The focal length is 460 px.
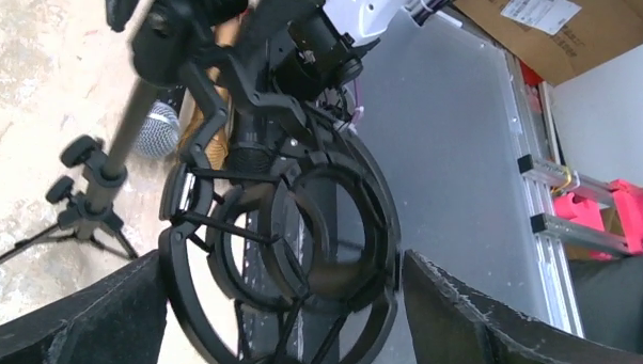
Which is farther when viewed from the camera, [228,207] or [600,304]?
[600,304]

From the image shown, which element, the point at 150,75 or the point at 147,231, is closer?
the point at 150,75

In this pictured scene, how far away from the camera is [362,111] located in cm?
63.7

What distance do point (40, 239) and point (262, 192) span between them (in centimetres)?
32.3

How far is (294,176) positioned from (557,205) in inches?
32.73

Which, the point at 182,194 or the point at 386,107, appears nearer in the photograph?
the point at 182,194

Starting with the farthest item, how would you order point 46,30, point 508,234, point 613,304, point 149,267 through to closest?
1. point 613,304
2. point 508,234
3. point 46,30
4. point 149,267

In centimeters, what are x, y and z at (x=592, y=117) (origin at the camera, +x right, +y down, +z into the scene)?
(136.7, -32.4, 233.5)

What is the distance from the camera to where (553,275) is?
75.1 centimetres

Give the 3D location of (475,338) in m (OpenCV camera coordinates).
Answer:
(0.028, 0.029, 0.084)

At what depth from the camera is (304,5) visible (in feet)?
0.432

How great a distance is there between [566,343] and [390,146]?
58.3 centimetres

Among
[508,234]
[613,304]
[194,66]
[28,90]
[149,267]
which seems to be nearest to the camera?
[149,267]

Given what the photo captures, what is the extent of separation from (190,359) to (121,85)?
0.280 metres

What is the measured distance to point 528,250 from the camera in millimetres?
743

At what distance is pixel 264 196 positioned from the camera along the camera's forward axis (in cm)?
14.0

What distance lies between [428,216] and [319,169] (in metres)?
0.515

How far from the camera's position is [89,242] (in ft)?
1.298

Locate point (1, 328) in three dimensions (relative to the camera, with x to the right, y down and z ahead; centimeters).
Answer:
(-5.9, 2.7, 8.3)

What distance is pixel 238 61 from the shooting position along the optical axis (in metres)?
0.154

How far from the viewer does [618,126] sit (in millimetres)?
2167

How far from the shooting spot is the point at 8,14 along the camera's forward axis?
429 millimetres

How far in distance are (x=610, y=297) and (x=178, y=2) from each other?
0.976 meters
